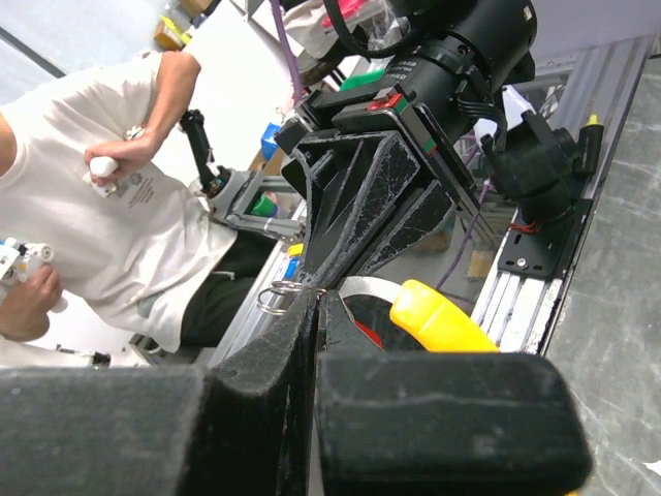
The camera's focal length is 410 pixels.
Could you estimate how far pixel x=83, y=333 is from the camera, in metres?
1.425
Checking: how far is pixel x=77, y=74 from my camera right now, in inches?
32.5
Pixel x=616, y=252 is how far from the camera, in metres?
0.448
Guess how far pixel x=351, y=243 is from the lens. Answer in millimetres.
164
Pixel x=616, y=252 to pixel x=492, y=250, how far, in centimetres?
14.5
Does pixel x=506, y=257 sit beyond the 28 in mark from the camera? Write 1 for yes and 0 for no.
0
